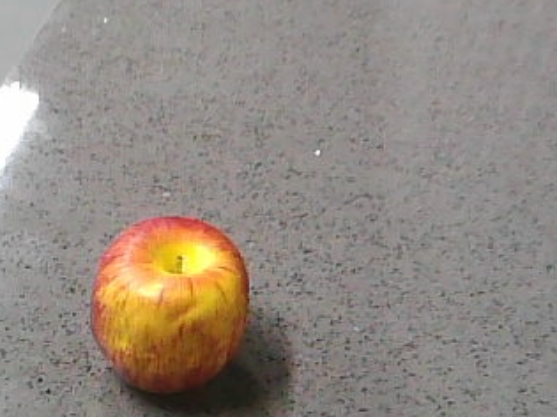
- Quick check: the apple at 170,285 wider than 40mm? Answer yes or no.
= yes
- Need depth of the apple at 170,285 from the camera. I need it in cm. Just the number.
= 37.9
